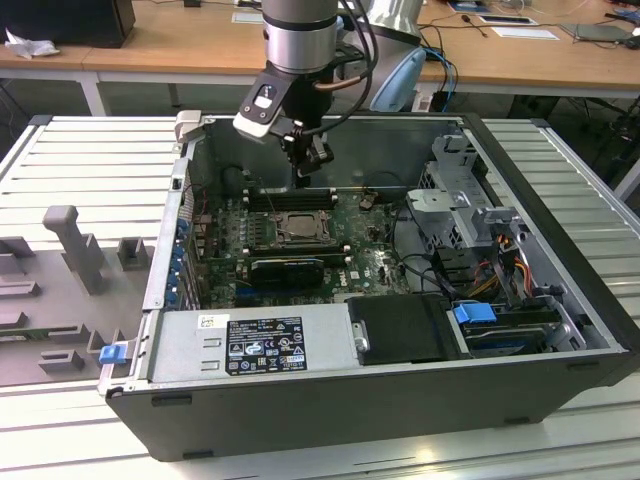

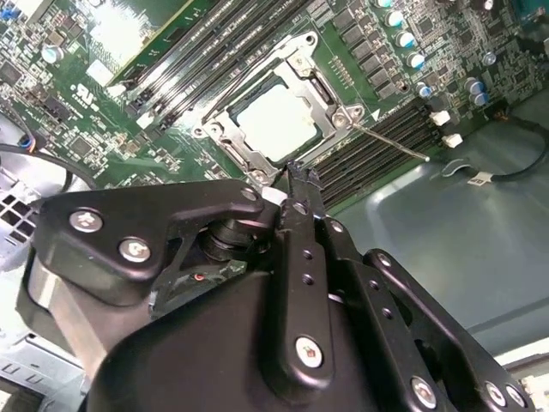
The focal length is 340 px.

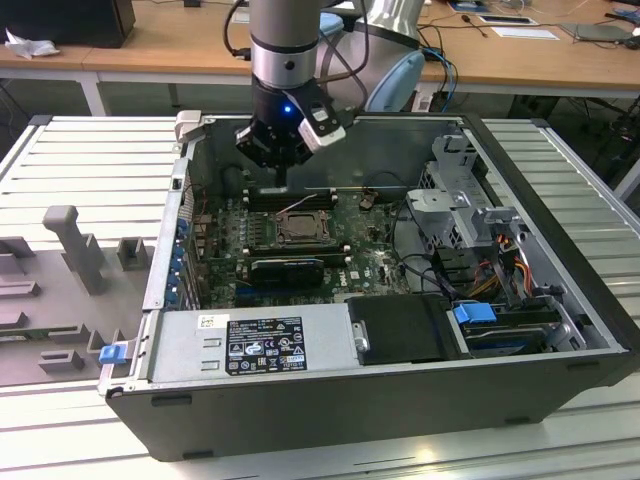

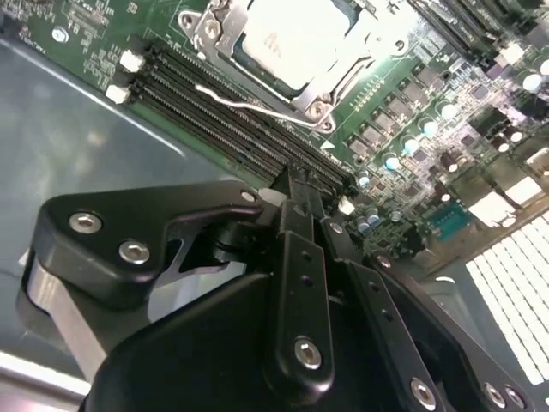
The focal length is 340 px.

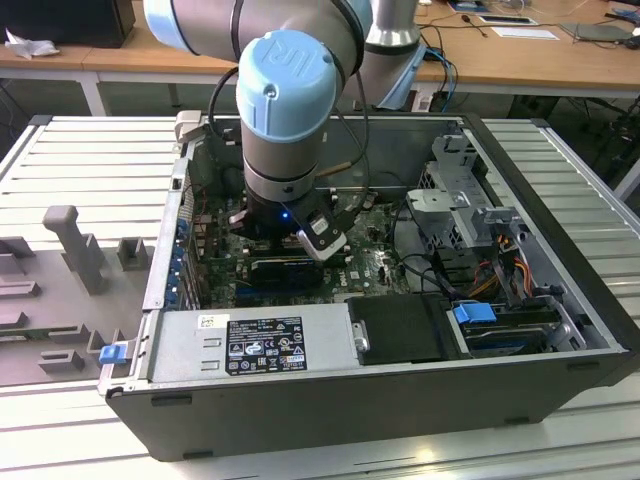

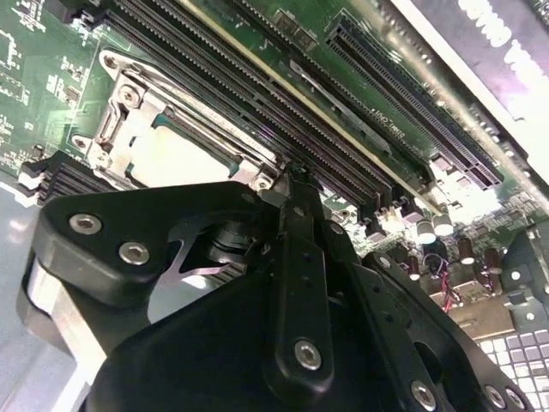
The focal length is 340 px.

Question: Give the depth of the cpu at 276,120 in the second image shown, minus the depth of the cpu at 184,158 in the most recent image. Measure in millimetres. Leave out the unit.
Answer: 66

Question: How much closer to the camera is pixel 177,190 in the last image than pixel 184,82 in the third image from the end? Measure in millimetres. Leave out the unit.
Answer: 90

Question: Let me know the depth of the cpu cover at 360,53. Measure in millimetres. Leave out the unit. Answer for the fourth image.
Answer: 173

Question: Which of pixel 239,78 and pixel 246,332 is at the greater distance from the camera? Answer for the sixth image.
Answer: pixel 239,78

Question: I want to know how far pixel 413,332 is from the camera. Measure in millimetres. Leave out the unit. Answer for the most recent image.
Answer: 95

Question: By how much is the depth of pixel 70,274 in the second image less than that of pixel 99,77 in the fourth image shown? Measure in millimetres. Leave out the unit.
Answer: 126

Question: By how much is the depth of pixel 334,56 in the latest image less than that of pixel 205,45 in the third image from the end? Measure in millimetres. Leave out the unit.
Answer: 56

